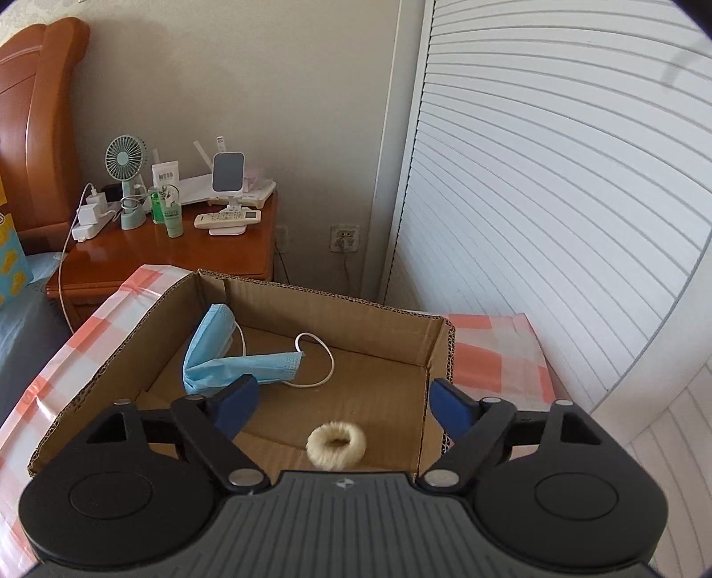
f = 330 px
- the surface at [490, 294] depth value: 490 mm.
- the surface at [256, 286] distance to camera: 300 mm.
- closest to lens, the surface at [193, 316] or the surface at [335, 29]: The surface at [193, 316].
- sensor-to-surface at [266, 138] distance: 755 mm.
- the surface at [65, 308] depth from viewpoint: 477 mm.
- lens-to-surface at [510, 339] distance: 361 mm.
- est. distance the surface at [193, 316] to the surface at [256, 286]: 81 mm.
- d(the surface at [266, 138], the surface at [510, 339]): 729 mm.
